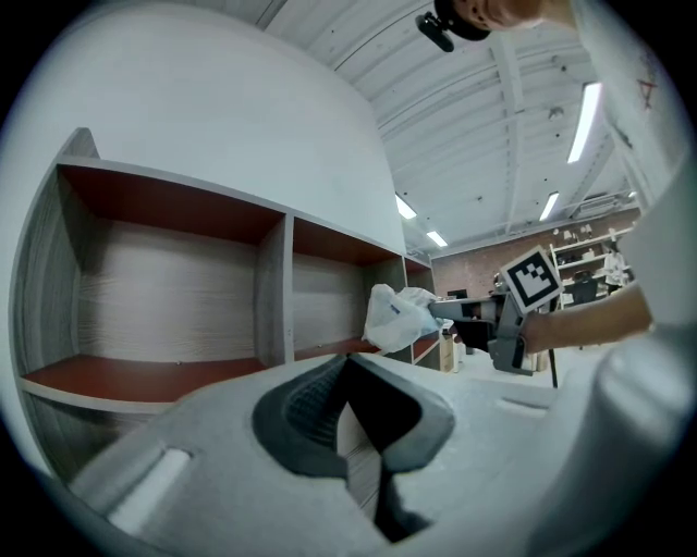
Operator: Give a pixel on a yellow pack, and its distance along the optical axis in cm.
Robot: I don't see the yellow pack anywhere in the frame.
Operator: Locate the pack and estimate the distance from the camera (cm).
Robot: (393, 317), 20 centimeters
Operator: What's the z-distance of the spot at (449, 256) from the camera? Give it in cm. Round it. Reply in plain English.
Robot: Depth: 457 centimeters.
